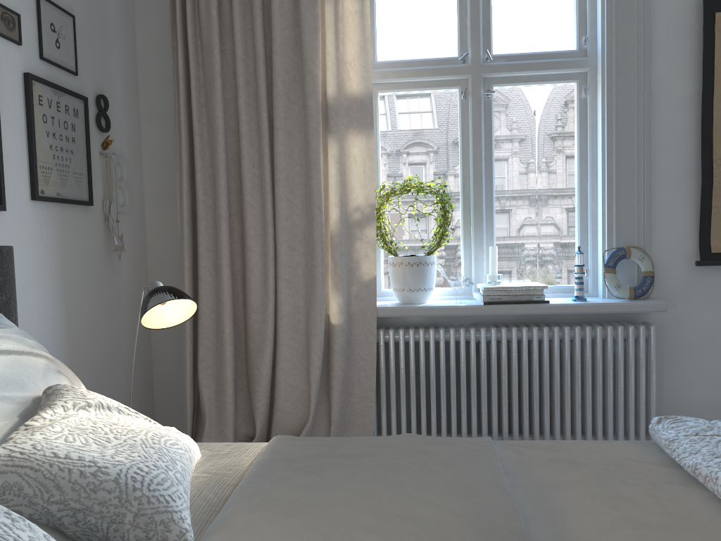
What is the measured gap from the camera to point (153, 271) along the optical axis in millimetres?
2924

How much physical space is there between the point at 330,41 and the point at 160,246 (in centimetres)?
121

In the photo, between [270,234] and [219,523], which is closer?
[219,523]

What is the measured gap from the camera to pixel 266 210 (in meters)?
2.58

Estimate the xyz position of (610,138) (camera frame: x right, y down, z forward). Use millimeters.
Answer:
(1069, -613, 2665)

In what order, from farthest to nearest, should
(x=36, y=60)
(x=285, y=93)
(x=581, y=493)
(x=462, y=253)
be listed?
(x=462, y=253) → (x=285, y=93) → (x=36, y=60) → (x=581, y=493)

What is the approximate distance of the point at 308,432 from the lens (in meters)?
2.56

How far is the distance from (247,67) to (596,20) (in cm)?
152

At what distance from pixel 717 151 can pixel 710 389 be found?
1.02 m

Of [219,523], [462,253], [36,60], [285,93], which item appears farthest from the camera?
[462,253]

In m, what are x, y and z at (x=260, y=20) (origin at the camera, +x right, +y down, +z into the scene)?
(-0.41, -1.07, 2.55)

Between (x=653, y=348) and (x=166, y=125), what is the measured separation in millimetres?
2341

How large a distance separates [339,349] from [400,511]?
1.64 meters

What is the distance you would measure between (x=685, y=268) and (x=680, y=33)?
3.25 feet

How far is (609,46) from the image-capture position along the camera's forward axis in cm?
264

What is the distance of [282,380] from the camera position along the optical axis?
8.51ft

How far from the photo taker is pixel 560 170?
2.83 metres

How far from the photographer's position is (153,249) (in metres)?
2.92

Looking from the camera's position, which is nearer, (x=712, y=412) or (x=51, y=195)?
(x=51, y=195)

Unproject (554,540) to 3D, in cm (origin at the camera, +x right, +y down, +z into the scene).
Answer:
(31, 41, 99)

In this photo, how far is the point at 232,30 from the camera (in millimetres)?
2626

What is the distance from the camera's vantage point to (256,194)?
261cm

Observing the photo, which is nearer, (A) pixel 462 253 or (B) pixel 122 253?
(B) pixel 122 253
